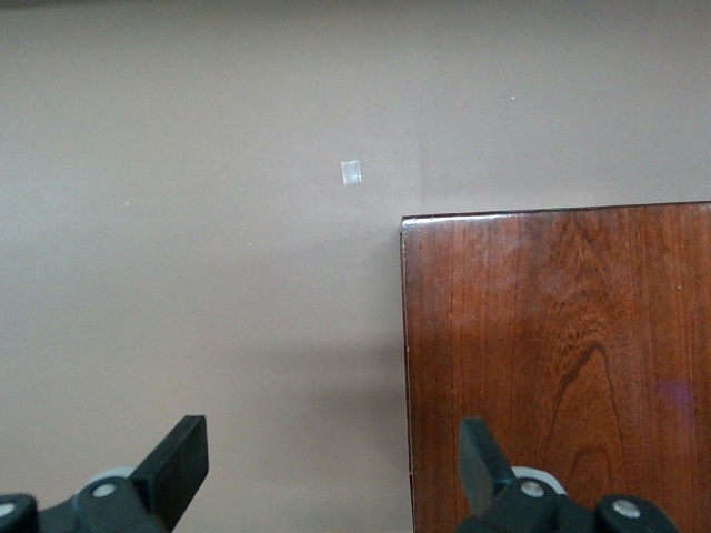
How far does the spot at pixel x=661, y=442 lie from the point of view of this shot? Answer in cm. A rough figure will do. 36 cm.
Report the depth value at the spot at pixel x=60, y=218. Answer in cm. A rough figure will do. 60 cm.
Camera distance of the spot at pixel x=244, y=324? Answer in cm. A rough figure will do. 59 cm.
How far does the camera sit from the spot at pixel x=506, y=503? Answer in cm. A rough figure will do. 10 cm.
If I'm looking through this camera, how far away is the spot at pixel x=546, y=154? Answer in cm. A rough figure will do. 55 cm.
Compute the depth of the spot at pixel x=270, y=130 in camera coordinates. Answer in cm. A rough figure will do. 57 cm.
